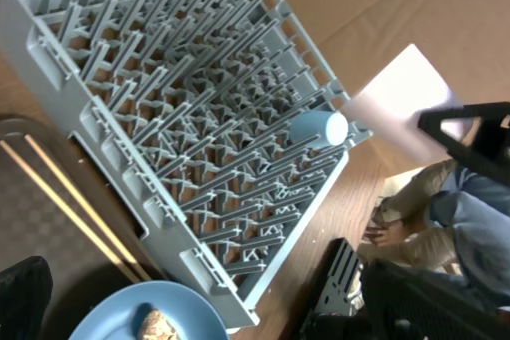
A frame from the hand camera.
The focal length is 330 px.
Question: Figure out the distance from the fingertips to the blue plate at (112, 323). In cm, please.
Answer: 30.4 cm

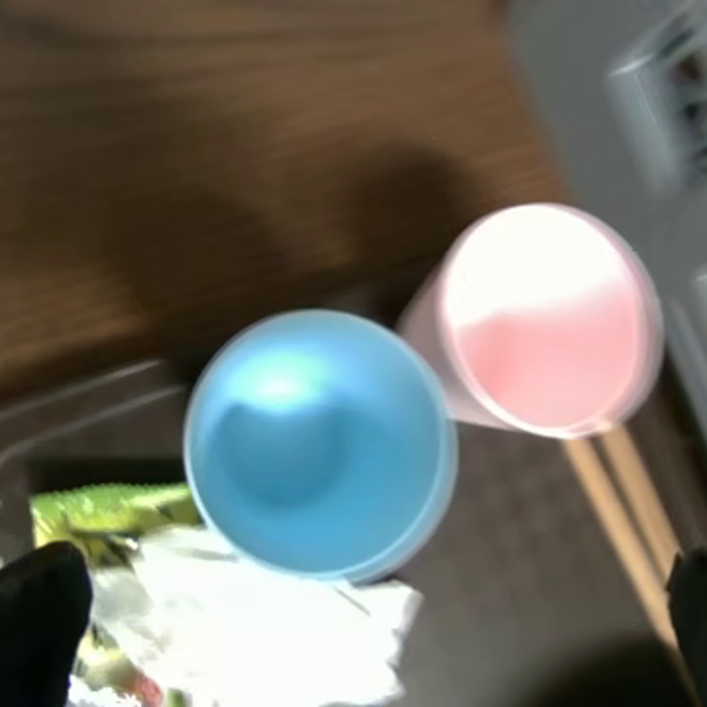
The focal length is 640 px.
Question: Figure out the distance from the fingertips to the pink cup. In cm, please.
Answer: 17.7 cm

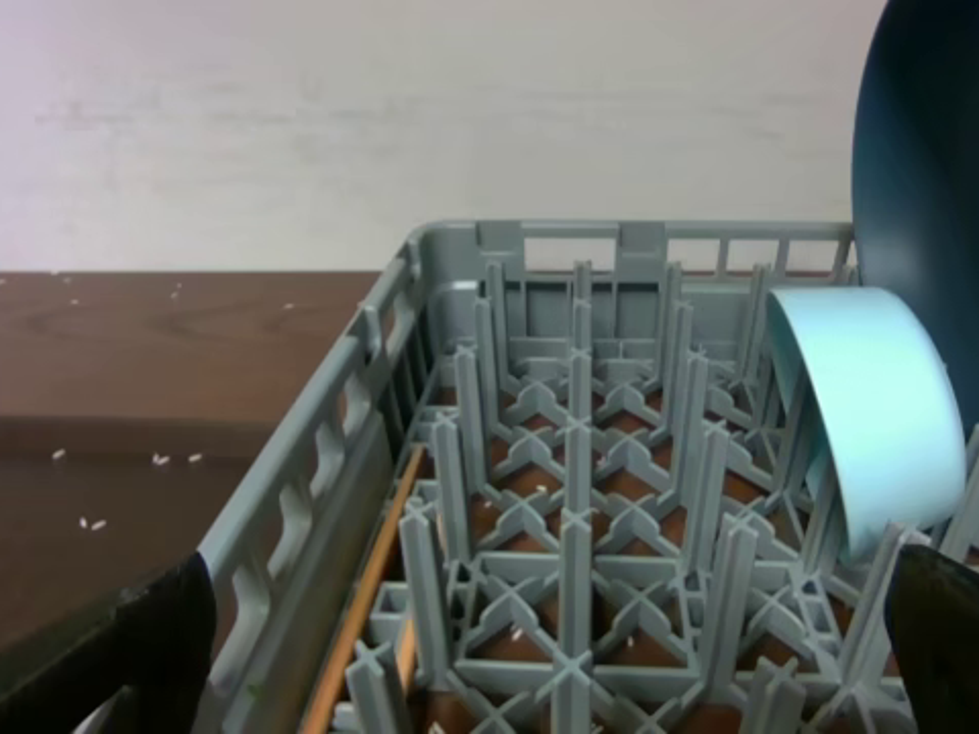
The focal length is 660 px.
Question: Figure out the distance from the fingertips to the wooden chopstick at (327, 694). In cm, please.
Answer: 18.7 cm

